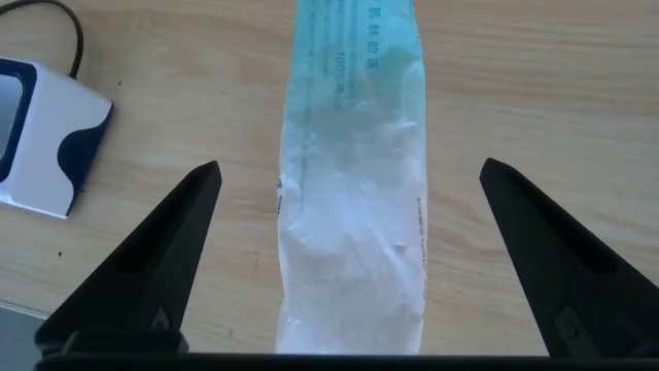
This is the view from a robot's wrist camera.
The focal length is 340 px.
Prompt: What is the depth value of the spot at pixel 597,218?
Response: About 22.1cm.

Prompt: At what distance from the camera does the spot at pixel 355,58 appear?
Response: Its depth is about 16.3cm.

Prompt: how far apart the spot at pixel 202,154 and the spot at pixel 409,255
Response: approx 19.9cm

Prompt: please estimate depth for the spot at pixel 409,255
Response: Close to 14.4cm.

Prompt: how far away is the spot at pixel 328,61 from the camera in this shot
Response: It's about 16.5cm away.

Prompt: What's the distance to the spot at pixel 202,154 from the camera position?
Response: Its depth is about 27.6cm.

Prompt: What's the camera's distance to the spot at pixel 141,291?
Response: The camera is 7.0cm from the spot at pixel 141,291.

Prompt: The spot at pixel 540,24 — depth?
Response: Somewhere near 25.5cm.

